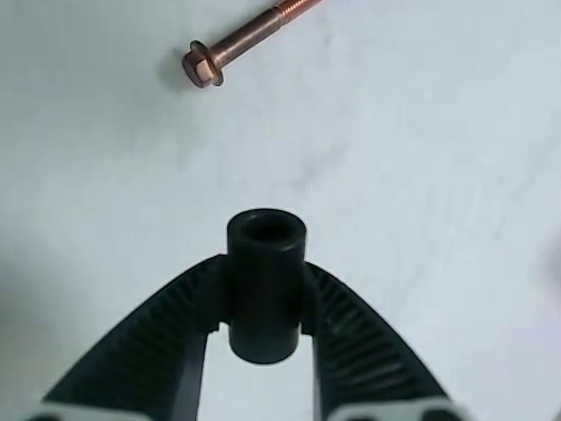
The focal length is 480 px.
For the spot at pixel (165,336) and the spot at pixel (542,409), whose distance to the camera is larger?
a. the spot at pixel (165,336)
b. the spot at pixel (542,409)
b
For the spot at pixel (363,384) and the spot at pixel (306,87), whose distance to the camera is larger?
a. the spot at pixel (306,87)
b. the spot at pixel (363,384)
a
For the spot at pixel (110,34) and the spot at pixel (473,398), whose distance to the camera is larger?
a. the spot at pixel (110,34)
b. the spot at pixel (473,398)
b
